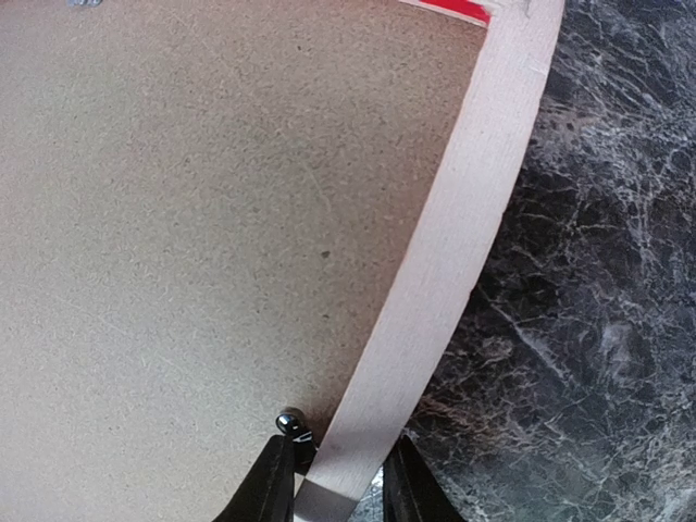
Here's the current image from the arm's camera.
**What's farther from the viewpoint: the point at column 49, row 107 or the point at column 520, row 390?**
the point at column 49, row 107

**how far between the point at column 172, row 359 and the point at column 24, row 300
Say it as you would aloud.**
eight centimetres

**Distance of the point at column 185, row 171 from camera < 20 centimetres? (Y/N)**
Y

